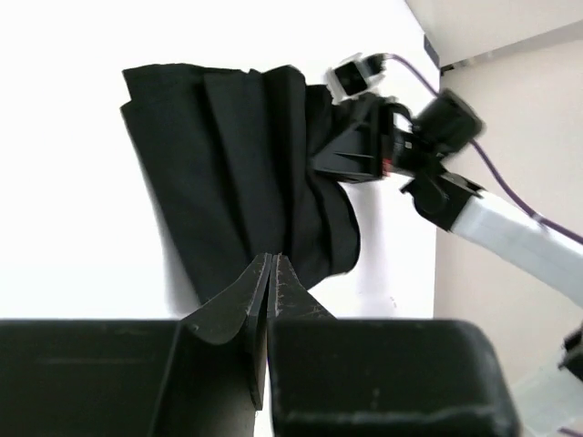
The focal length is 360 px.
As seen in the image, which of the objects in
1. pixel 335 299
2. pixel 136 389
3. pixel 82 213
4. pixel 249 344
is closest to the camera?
pixel 136 389

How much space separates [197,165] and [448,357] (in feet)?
0.855

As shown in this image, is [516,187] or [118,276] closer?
[118,276]

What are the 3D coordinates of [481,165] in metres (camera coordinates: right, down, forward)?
(0.467, -0.135, 0.841)

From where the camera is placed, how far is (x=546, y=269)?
0.394 meters

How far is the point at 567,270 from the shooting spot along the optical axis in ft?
1.253

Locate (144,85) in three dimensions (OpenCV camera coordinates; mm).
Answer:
(-102, -100, 259)

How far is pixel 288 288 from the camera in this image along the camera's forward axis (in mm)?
103

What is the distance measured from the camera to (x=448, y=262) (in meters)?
0.853

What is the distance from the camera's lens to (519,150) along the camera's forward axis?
30.99 inches

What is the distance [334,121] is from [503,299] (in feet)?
2.020

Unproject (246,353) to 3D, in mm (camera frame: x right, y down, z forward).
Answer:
(-9, 30, 81)

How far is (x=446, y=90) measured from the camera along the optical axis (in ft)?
1.415

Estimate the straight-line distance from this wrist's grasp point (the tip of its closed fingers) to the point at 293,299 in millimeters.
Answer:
56

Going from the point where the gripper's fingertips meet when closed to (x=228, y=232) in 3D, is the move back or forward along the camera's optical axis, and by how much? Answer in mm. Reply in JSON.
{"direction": "forward", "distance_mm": 137}

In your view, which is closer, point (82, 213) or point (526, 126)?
point (82, 213)

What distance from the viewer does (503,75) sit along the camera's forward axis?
0.824 metres

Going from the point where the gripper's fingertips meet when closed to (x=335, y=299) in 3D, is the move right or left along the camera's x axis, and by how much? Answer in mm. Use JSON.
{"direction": "right", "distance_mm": 73}

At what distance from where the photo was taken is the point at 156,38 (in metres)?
0.274

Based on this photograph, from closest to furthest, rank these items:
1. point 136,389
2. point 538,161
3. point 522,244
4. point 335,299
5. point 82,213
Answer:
point 136,389
point 82,213
point 522,244
point 335,299
point 538,161

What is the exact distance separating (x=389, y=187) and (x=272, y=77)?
36.0cm

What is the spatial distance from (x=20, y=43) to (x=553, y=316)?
2.997ft

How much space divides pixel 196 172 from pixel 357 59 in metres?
0.270

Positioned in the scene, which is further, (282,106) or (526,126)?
(526,126)

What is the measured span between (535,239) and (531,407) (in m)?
0.207

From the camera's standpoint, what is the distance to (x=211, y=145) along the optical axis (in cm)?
28.0

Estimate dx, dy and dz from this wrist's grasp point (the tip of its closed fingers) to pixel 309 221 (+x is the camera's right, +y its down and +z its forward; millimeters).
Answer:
(29, -17, 190)
